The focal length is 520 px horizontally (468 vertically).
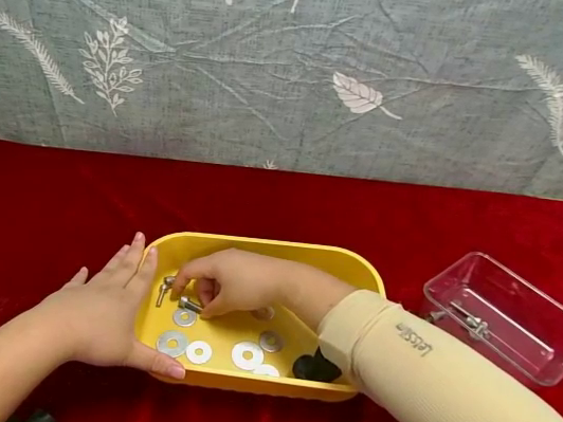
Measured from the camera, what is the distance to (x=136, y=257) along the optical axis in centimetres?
51.2

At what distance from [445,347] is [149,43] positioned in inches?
17.71

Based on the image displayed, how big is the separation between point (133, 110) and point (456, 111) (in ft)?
1.33

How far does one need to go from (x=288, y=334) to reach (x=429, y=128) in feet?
1.12

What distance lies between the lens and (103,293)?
458mm

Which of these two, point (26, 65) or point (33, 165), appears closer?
point (26, 65)

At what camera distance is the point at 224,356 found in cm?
53.0

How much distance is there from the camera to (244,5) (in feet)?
1.78

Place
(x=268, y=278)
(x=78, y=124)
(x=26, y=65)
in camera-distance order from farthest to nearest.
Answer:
1. (x=78, y=124)
2. (x=26, y=65)
3. (x=268, y=278)

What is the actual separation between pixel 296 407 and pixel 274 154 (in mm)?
363

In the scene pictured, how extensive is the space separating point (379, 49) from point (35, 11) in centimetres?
39.6

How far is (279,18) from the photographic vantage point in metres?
0.56

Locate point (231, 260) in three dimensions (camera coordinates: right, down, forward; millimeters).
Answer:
(-50, 54, 524)

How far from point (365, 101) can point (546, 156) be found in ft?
0.88

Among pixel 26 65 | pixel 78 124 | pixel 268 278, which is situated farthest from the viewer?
pixel 78 124

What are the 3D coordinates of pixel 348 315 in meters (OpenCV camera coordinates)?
(0.052, 0.093, 0.442)

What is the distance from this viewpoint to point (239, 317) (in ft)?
1.86

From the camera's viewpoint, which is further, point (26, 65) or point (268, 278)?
point (26, 65)

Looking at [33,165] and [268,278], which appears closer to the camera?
[268,278]

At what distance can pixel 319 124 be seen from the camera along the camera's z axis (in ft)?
2.24

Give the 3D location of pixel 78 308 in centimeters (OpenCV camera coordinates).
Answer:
(-16.4, 8.8, 41.6)

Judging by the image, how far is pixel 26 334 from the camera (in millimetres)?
373

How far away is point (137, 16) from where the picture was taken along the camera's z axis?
0.55m
